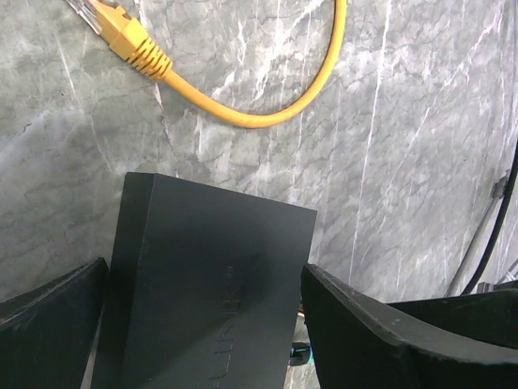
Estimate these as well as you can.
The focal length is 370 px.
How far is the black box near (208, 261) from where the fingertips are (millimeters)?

5 millimeters.

